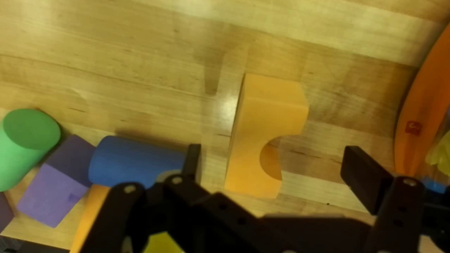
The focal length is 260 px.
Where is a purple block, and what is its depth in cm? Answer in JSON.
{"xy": [60, 185], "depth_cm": 19.7}
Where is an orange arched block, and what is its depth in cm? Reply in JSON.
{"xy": [272, 104], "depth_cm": 14.1}
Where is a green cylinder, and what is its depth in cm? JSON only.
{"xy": [30, 132], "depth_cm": 19.0}
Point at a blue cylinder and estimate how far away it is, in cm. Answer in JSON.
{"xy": [128, 161], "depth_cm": 18.4}
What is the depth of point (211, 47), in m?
0.170
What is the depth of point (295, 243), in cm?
7.4
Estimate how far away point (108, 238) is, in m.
0.081
